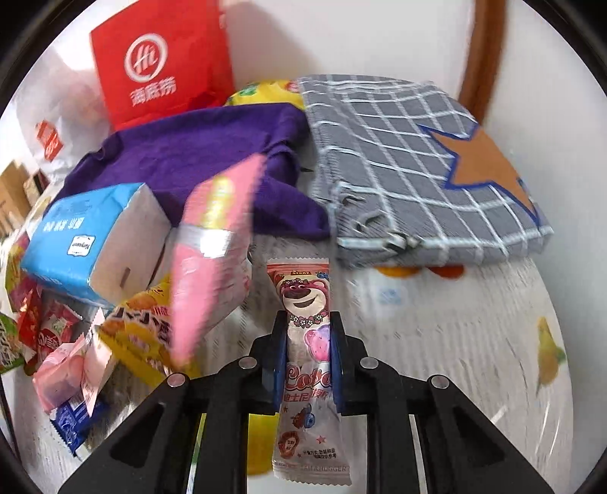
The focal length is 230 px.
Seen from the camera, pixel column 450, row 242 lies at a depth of 14cm.
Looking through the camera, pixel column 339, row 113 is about 21cm away.
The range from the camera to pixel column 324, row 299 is 11cm.
